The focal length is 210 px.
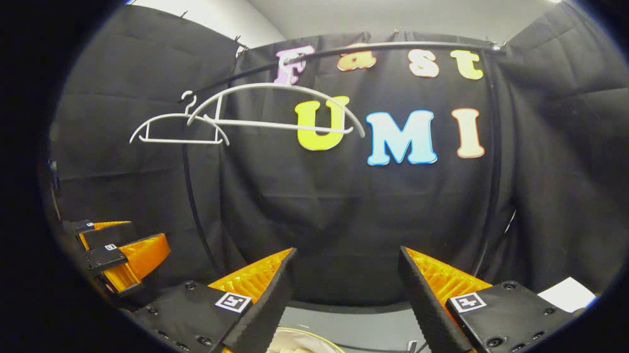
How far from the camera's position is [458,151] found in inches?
31.98

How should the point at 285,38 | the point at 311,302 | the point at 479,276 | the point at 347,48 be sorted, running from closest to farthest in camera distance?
1. the point at 347,48
2. the point at 479,276
3. the point at 311,302
4. the point at 285,38

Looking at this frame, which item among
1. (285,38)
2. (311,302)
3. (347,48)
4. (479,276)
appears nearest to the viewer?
(347,48)

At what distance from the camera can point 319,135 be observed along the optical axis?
1024mm

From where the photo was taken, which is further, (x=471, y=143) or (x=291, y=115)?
(x=291, y=115)

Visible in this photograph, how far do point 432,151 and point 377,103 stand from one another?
0.406 m

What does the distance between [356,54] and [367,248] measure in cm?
124.6

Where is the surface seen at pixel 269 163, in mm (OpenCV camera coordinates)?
(-244, -75, 1084)

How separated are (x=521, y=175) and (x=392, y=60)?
100.5cm

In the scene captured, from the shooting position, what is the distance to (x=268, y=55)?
1.139 m

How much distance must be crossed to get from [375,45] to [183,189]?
1.072 metres

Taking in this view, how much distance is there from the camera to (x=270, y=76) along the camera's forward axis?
44.88 inches

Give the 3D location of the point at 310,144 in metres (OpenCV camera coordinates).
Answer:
(-0.024, -0.184, 1.036)

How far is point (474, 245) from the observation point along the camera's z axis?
2.539 feet

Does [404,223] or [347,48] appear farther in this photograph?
[404,223]

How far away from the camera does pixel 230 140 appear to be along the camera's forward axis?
1.156 m

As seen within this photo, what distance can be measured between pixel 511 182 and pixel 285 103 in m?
1.342

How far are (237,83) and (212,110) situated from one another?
0.890ft

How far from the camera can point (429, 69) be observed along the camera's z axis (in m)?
0.851

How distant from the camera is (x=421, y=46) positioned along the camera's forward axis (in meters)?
0.255

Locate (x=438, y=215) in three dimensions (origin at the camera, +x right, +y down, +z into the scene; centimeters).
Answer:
(60.2, 23.1, 84.7)

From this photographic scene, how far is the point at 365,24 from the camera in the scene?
190.0 cm
